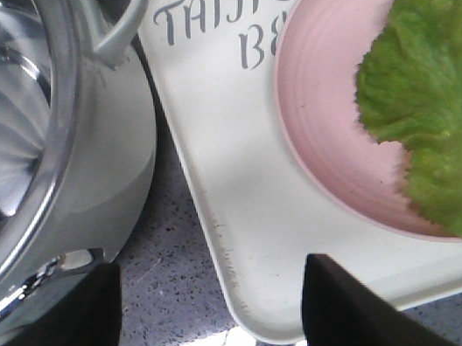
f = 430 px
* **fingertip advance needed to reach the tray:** 22.8 centimetres
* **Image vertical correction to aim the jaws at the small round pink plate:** up
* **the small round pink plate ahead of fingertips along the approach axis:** 22.1 centimetres
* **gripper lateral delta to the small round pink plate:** 9.2 centimetres to the right
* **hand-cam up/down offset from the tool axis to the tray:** 4.9 centimetres up
